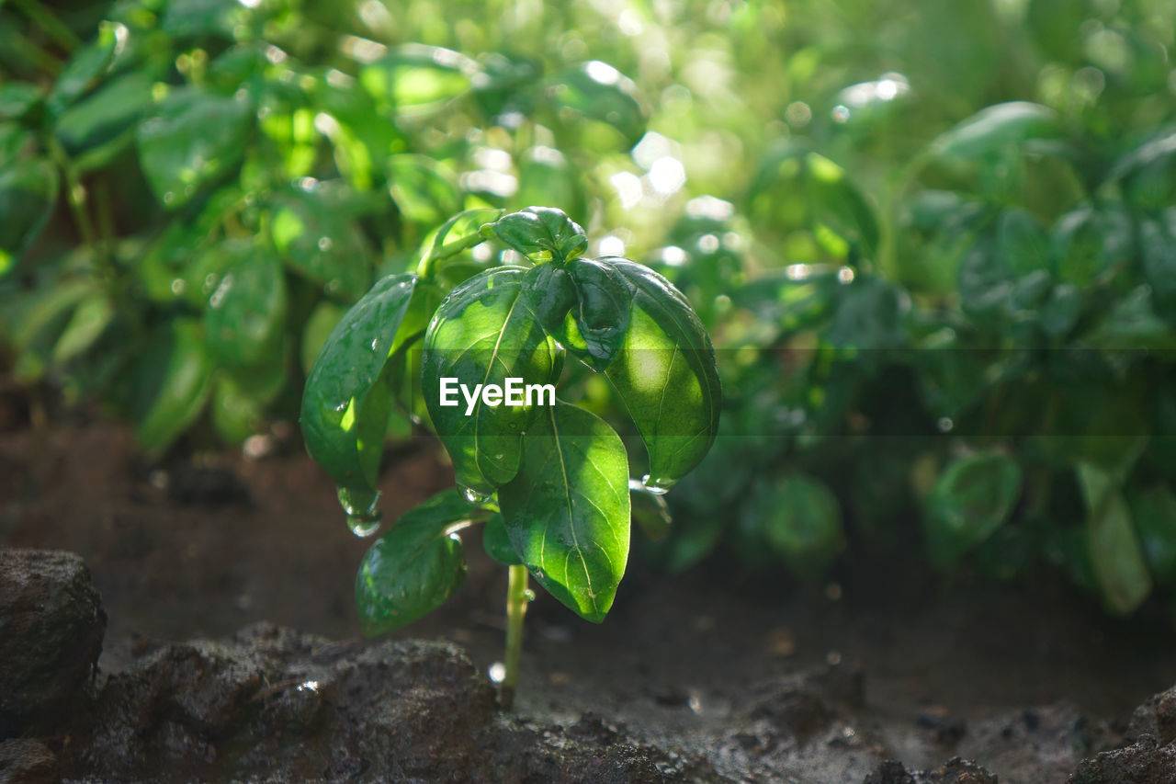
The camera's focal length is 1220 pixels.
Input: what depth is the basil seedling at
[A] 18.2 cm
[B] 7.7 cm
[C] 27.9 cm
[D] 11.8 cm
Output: C
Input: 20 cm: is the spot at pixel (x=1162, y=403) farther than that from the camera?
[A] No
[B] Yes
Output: B
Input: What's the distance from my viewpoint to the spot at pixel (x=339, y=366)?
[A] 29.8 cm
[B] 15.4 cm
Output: A
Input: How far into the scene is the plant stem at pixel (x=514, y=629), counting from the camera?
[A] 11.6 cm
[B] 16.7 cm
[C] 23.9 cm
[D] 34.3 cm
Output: D
